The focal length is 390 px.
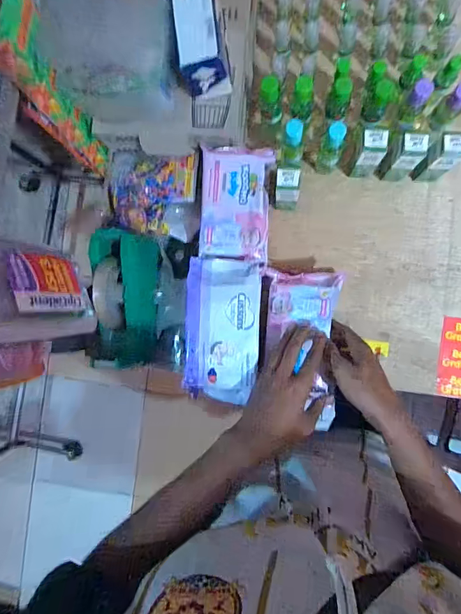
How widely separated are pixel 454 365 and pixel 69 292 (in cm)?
53.9

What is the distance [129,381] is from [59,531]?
2.115ft

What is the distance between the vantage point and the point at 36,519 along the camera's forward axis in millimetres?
1467

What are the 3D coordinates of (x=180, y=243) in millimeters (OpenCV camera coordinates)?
(-78, -98, 609)

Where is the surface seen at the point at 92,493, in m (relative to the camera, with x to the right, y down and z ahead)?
(-0.519, 0.699, 1.475)

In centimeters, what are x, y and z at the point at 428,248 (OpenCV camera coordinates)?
(29.2, -8.6, 58.1)

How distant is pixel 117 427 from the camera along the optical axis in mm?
1448

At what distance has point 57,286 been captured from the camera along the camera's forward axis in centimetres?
24.6

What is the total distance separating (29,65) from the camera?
419 mm

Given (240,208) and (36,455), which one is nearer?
(240,208)

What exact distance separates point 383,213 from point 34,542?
165.6 centimetres

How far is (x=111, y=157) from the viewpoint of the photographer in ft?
2.024

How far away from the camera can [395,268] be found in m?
0.585

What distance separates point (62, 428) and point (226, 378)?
115.0 centimetres

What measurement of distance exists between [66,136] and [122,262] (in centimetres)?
17.4

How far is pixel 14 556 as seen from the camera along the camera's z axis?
4.851ft

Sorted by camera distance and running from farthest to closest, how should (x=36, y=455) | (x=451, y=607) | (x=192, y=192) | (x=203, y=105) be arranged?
(x=36, y=455) > (x=192, y=192) > (x=203, y=105) > (x=451, y=607)

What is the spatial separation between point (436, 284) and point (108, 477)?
1.351 m

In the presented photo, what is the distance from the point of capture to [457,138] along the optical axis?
0.484m

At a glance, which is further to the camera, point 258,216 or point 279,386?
point 258,216

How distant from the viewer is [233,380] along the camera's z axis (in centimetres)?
50.8

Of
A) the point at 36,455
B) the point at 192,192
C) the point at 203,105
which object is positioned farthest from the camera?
the point at 36,455

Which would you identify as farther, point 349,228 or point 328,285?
point 349,228
